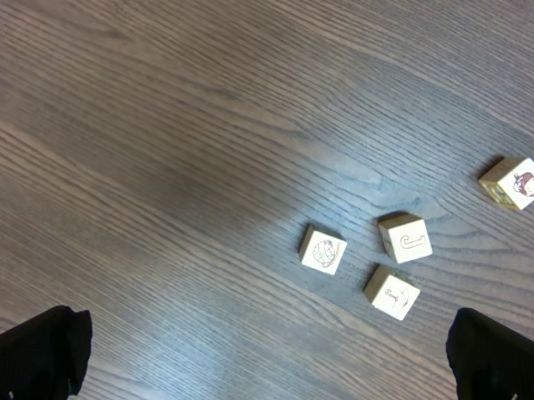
Sideways direction to move the gripper toward the small wooden cube @ (391, 293)? Answer in JSON.
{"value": "right"}
Would a 8 cm advance of the gripper push its fingertips past the spot where they're even with the small wooden cube @ (391, 293)? Answer in JSON.
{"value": false}
